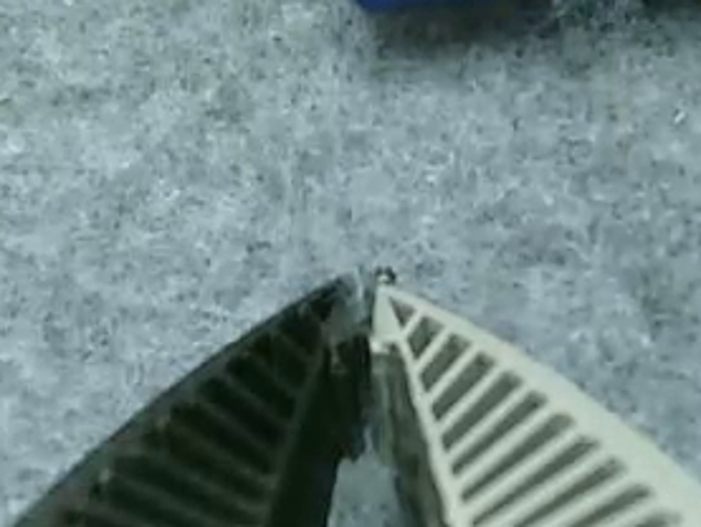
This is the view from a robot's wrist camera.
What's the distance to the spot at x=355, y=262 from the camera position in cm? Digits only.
13.6
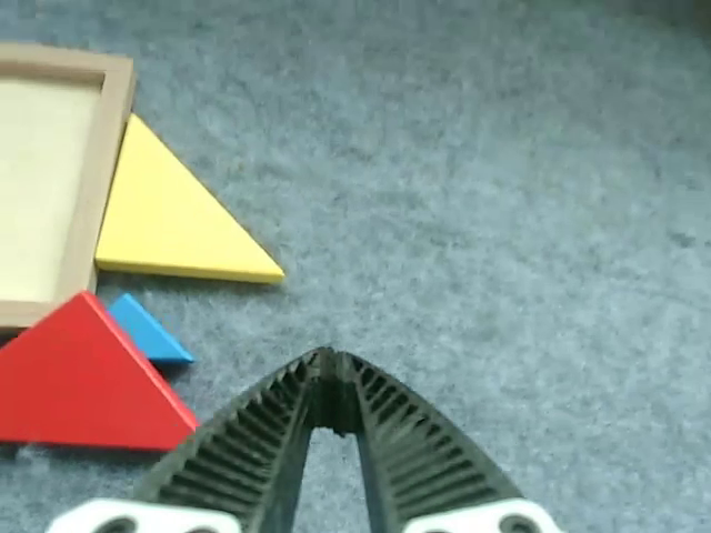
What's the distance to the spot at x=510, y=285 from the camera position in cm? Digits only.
22.6
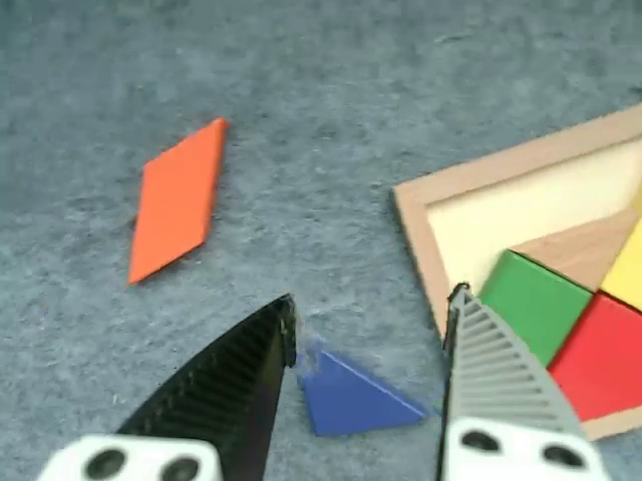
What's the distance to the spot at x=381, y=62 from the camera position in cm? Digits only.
16.9
